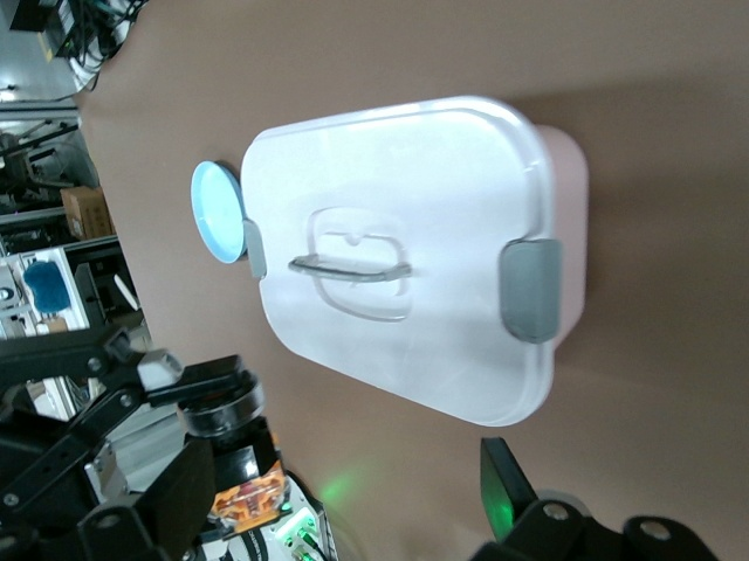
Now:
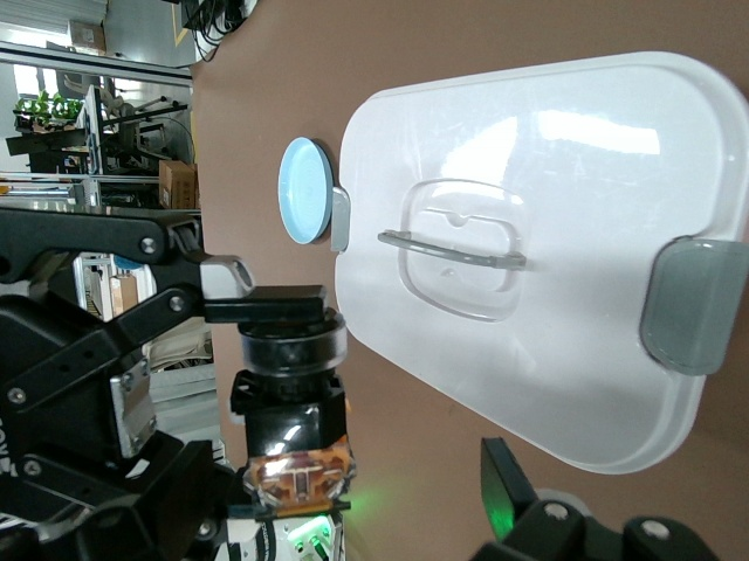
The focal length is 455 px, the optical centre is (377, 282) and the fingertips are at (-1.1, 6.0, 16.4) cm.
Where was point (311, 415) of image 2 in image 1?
[248, 455]
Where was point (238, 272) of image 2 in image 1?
[168, 364]
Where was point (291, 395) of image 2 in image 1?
[229, 445]
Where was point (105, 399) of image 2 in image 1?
[84, 482]
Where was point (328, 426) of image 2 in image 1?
[262, 458]
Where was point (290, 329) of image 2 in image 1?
[218, 399]
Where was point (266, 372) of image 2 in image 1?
[206, 434]
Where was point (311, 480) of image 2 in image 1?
[258, 500]
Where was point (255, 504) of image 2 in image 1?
[220, 528]
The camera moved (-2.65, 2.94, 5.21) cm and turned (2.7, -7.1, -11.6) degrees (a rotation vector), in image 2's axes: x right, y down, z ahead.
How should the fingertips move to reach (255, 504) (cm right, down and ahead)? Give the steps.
In image 1: (220, 528)
Lens distortion: small, but there's too little parallax to triangulate reliably
Depth ≈ 19.3 cm
Right of the camera = (x − centre x) × depth / focal length = (255 − 377) × 19.3 / 455 = -5.2 cm
Down from the camera = (y − centre y) × depth / focal length = (504 − 282) × 19.3 / 455 = 9.4 cm
From the fingertips = (right, down, depth) − fingertips = (-5.2, 9.4, 19.3) − (-1.1, 6.0, 16.4) = (-4.1, 3.4, 2.9) cm
Would the fingertips close on that exact spot? no
